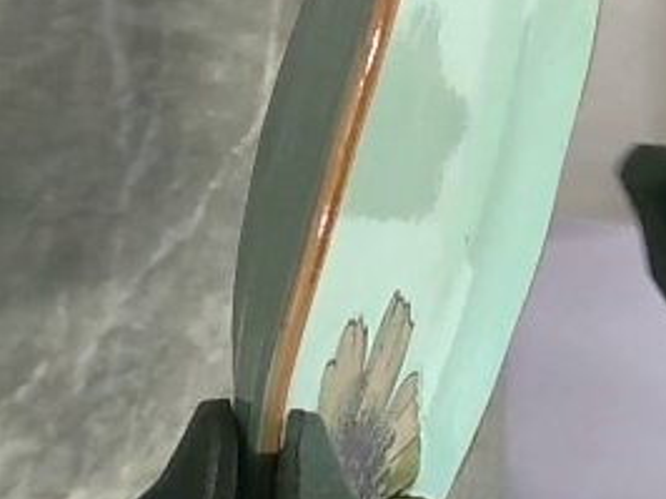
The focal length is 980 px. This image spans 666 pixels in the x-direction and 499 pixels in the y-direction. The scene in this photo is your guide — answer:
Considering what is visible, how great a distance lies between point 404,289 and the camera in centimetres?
20.6

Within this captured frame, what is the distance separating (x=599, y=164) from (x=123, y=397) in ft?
0.93

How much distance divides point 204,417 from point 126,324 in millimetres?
239

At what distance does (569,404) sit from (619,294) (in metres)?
0.11

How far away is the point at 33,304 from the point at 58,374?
0.03 m

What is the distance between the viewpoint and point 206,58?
1.330ft

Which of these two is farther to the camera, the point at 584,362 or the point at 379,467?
the point at 584,362

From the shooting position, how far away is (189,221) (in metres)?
0.40

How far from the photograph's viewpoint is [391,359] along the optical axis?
0.21m

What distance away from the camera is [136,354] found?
370mm

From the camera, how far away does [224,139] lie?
0.42 meters

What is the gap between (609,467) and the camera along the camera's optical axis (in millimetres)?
859

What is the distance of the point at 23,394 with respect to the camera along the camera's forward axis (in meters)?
0.32

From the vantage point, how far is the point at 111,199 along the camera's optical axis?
35.5cm

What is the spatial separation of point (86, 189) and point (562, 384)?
61.0 cm

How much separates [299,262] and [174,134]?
10.96 inches

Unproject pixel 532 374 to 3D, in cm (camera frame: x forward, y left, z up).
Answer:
(87.0, -17.7, -11.2)

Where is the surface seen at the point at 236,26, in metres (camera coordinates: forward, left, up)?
(0.426, 0.042, 0.095)

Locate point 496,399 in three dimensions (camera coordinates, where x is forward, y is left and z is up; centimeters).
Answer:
(81.9, -13.7, -12.7)
